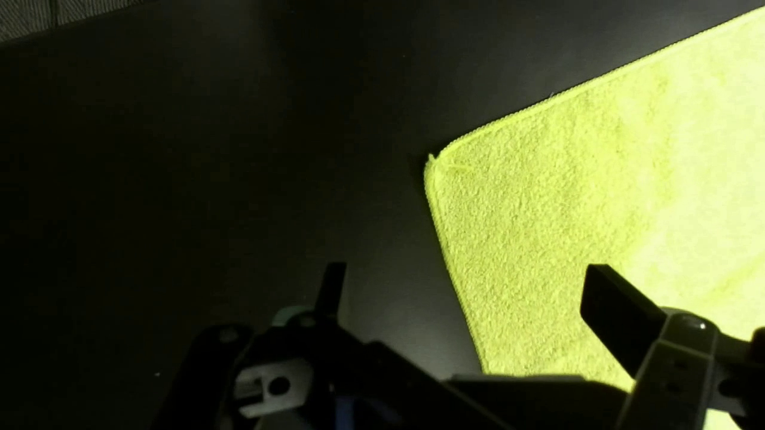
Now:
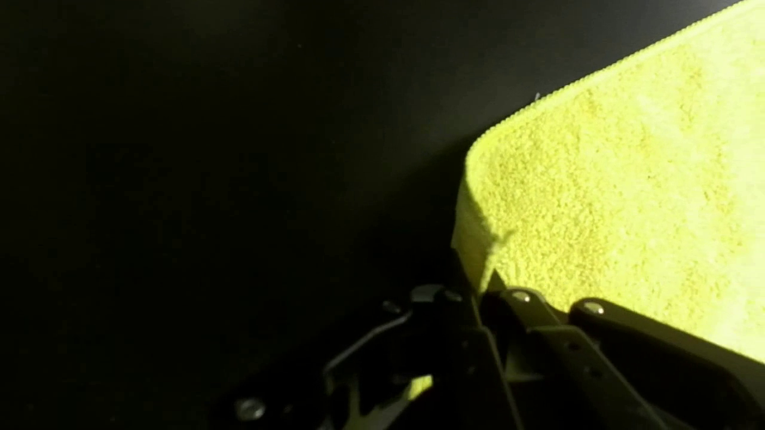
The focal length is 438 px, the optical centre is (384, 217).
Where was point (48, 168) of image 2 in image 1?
[259, 128]
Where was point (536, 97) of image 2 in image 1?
[551, 94]
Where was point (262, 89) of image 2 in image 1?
[379, 84]
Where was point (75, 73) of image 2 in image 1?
[273, 71]
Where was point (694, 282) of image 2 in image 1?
[634, 219]
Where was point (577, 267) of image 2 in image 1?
[560, 205]
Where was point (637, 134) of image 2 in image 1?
[614, 122]
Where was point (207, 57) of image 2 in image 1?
[348, 63]
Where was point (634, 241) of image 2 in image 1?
[599, 191]
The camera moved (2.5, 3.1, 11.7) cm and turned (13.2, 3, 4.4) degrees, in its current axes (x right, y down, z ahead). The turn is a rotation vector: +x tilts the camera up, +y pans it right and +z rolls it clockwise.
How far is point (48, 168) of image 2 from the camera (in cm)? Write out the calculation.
In image 1: (259, 128)
Lens distortion: small
Without the rotation = (259, 128) rotated by (-13.2, -3, -4.4) degrees = (234, 240)
Disparity in x = 234 - 48 = 186 px
Pixels from centre = 234 - 384 = -150 px
Depth = (focal length · move right - pixels from centre · move ahead) / disparity = (438 · 2.5 - (-150) · 11.7) / 186 = (1095 - (-1755)) / 186 = 2850 / 186 = 15.3 cm
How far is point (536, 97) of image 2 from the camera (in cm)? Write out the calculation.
In image 1: (551, 94)
Lens distortion: small
Without the rotation = (551, 94) rotated by (-13.2, -3, -4.4) degrees = (514, 188)
Disparity in y = 188 - 97 = 91 px
Pixels from centre = 188 - 217 = -29 px
Depth = (focal length · move down - pixels from centre · move ahead) / disparity = (438 · 3.1 - (-29) · 11.7) / 91 = (1357.8 - (-339.3)) / 91 = 1697.1 / 91 = 18.6 cm
